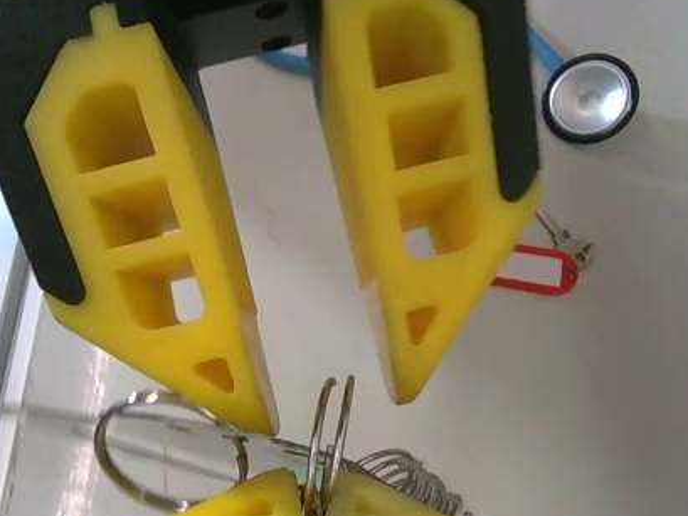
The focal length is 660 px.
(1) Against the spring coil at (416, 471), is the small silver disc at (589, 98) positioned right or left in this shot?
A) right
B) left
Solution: A
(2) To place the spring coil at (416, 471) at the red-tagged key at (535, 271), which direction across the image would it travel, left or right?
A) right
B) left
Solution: A
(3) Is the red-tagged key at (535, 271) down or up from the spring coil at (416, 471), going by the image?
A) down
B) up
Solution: B
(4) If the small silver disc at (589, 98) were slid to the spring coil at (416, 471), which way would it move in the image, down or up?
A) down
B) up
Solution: A
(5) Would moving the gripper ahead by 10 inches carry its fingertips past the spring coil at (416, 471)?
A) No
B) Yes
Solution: B
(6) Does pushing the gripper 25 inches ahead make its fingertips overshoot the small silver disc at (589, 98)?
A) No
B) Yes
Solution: B
